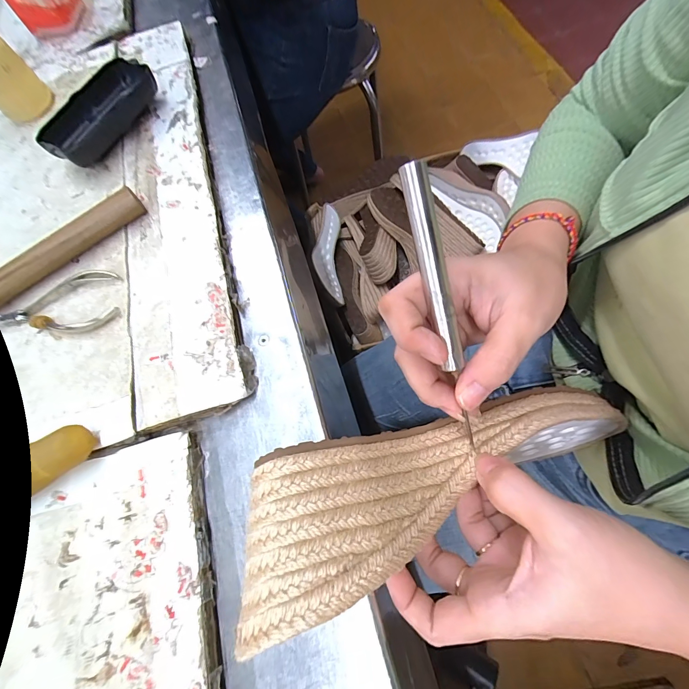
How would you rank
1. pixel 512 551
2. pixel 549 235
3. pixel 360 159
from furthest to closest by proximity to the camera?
pixel 360 159 → pixel 549 235 → pixel 512 551

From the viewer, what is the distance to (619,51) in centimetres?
23.0

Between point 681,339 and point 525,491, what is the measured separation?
107 millimetres

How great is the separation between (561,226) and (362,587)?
232 mm

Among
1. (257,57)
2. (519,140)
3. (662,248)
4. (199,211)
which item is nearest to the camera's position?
(662,248)

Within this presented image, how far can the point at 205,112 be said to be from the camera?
0.336 metres

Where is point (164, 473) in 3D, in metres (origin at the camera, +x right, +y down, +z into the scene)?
(-0.111, 0.080, 0.208)

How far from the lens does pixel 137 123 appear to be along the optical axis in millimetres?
314

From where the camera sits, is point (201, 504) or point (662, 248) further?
point (201, 504)

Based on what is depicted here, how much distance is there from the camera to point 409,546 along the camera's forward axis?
151mm

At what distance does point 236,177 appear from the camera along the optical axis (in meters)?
0.306

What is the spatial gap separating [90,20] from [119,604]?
577 mm

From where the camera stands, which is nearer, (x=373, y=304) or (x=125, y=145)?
(x=125, y=145)

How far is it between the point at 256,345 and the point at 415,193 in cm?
14.8

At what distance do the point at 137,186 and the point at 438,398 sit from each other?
302mm

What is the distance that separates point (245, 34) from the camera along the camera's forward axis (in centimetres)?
60.1

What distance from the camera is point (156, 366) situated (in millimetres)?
230

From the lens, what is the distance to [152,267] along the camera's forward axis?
0.258 meters

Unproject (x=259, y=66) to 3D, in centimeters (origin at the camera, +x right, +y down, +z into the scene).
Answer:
(-16.4, -53.8, 65.4)

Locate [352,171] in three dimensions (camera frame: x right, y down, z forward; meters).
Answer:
(0.035, -0.711, 1.387)

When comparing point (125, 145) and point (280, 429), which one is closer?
point (280, 429)

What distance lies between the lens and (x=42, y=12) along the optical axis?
0.365 m

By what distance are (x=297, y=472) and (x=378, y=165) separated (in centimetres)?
83.6
